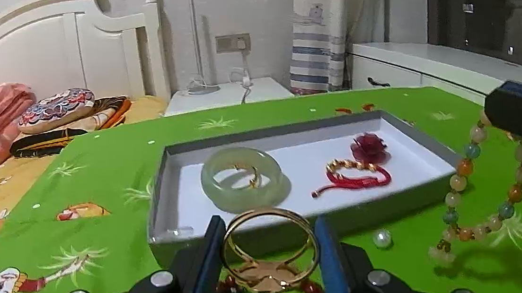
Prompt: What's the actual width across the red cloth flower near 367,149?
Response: Approx. 0.040 m

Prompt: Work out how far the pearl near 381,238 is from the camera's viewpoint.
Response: Approx. 0.205 m

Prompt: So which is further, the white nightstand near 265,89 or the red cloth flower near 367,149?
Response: The white nightstand

